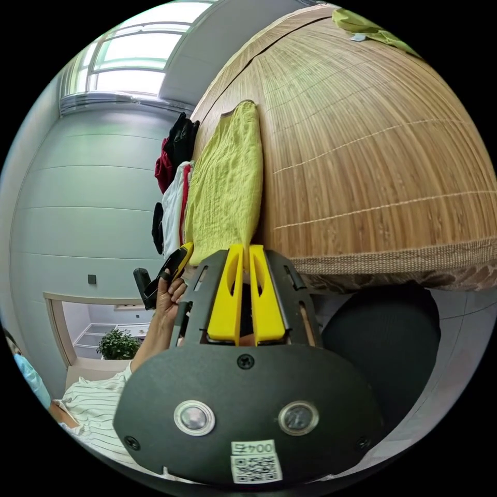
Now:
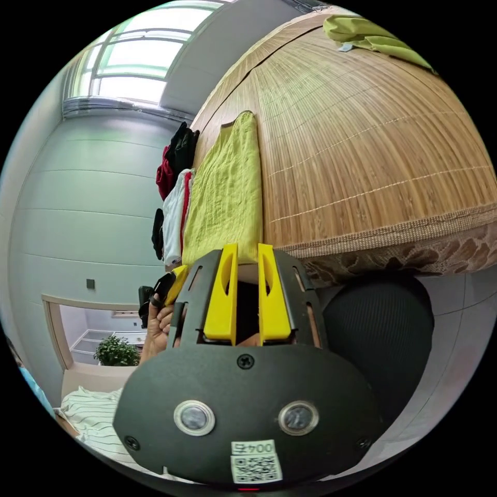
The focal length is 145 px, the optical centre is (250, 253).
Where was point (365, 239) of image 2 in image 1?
[386, 261]
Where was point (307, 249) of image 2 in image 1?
[318, 264]
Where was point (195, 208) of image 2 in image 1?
[192, 204]
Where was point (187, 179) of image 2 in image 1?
[186, 173]
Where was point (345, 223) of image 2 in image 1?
[365, 239]
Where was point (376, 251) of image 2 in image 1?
[396, 274]
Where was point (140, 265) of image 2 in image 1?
[141, 259]
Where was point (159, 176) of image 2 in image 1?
[158, 169]
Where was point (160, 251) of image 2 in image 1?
[160, 246]
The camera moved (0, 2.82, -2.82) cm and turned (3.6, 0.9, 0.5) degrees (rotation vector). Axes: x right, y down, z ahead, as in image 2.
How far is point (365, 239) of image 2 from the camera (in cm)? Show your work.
Match in image 1: (386, 261)
Lens distortion: too large to triangulate
Depth by eye ≈ 12.8 cm
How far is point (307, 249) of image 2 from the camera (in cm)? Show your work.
Match in image 1: (318, 264)
Lens distortion: too large to triangulate
Depth by eye ≈ 18.6 cm
